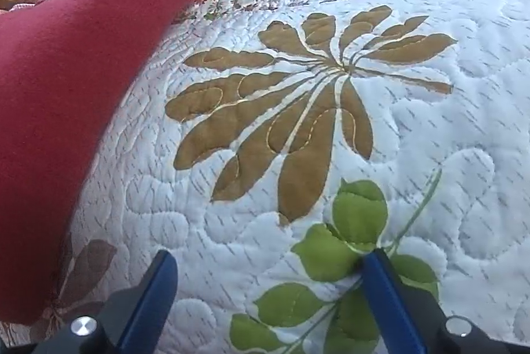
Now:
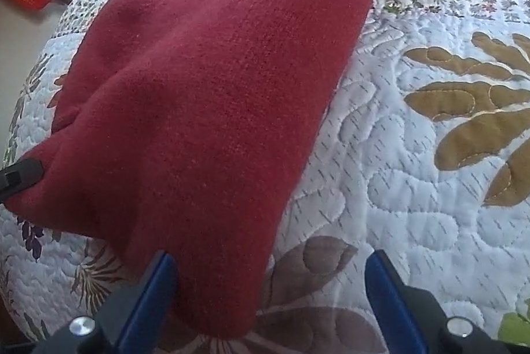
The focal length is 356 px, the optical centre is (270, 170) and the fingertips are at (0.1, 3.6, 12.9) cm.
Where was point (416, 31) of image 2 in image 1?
[214, 35]
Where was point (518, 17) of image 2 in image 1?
out of view
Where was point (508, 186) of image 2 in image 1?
[235, 179]
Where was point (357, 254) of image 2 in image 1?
[117, 254]
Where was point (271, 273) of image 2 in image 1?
[71, 272]
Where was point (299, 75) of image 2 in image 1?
[62, 106]
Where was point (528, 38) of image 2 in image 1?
[325, 15]
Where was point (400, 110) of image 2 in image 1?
[158, 118]
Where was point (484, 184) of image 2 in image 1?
[211, 179]
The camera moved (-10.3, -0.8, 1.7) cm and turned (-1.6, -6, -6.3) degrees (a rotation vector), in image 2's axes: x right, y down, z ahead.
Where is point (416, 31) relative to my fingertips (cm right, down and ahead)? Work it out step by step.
Same point in image 1: (214, 35)
Lens distortion: too large to triangulate
Depth: about 21.1 cm
Right of the camera: about 9.8 cm
Down from the camera: about -9.3 cm
Offset = (right, down, depth) - fingertips = (9.8, -9.3, 21.1) - (0.1, 3.6, 12.9) = (9.7, -12.9, 8.2) cm
Would closing now pinch that exact spot? no
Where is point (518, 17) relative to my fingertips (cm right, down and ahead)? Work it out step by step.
Same point in image 1: out of view, so can't triangulate
Depth: about 20.6 cm
Right of the camera: about 19.2 cm
Down from the camera: about -11.8 cm
Offset = (right, down, depth) - fingertips = (19.2, -11.8, 20.6) - (0.1, 3.6, 12.9) = (19.1, -15.4, 7.7) cm
Would closing now pinch that exact spot? no
